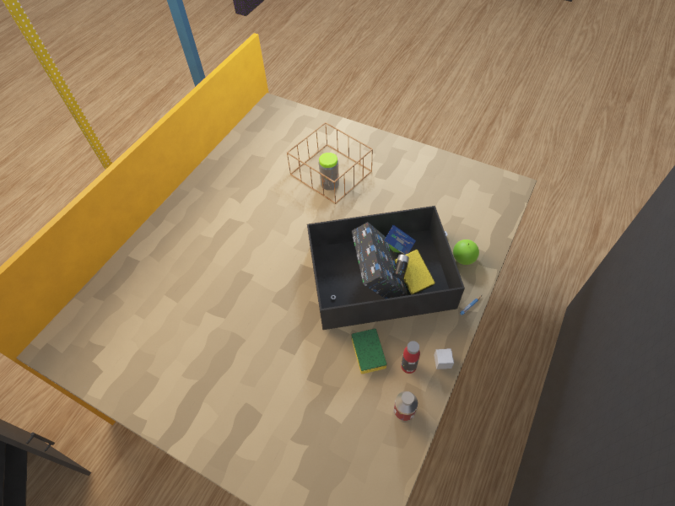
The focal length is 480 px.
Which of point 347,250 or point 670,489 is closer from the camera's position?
point 670,489

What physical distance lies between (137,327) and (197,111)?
2.505 ft

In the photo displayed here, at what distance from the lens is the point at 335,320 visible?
4.422 feet

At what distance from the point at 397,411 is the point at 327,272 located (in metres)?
0.484

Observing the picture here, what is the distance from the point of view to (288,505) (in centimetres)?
112.9

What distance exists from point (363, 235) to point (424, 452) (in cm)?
59.6

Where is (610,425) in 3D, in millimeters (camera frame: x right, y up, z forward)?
(614, -388, 1077)

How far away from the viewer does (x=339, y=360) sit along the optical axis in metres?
1.330

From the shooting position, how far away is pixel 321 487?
1149mm

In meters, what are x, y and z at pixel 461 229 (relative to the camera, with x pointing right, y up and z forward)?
(0.405, 0.076, 1.572)

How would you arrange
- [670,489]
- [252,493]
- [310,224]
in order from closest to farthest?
[670,489]
[252,493]
[310,224]

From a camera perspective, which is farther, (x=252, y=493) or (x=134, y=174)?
(x=134, y=174)

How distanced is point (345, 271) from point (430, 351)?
0.356m

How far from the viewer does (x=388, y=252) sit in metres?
1.427

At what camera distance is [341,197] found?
1660 mm

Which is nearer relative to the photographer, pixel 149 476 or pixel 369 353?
pixel 369 353

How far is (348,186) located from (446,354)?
2.296 ft

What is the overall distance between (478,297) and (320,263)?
49.2 cm

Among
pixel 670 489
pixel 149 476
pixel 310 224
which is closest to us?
pixel 670 489

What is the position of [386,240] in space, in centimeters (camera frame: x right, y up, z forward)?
(14.2, 3.6, 140.4)

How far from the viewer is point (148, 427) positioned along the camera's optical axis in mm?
1244

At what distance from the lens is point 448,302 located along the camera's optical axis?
136.3cm

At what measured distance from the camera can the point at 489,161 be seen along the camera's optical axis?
8.778 ft
